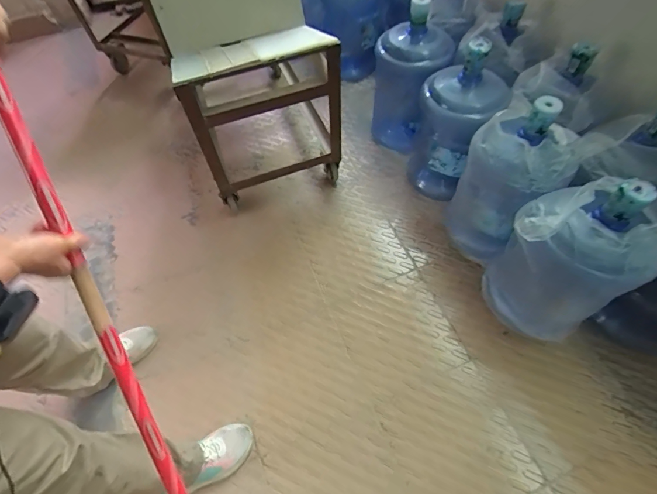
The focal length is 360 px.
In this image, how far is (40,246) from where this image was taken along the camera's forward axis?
1.503 ft

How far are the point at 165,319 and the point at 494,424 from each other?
0.991 meters

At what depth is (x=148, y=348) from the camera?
1.050 metres

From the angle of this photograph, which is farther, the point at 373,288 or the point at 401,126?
the point at 401,126

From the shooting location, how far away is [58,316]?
3.510 ft

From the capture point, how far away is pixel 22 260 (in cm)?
44.1

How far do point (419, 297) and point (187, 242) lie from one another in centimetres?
82.2

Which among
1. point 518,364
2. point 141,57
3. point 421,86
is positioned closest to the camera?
point 518,364

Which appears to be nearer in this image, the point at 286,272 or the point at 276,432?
the point at 276,432

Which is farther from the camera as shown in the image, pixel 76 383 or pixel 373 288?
pixel 373 288

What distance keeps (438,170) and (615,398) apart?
80.4 cm

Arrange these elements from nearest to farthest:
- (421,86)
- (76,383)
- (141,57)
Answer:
(76,383) → (421,86) → (141,57)

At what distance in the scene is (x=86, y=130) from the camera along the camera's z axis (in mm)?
1582

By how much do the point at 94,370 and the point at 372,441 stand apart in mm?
721

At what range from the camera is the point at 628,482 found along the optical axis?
0.850m

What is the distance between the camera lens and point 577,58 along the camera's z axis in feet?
3.180

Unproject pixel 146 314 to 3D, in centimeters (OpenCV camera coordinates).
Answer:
(-57.8, 21.4, 114.4)

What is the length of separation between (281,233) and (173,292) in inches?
15.95

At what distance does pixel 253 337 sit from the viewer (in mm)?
1061

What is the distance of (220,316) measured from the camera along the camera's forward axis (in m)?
1.110

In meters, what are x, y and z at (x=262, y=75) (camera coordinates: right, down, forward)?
(-0.328, -0.844, 1.780)

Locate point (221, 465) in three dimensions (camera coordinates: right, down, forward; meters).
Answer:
(-0.254, 0.519, 0.857)

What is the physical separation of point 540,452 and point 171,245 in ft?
4.162
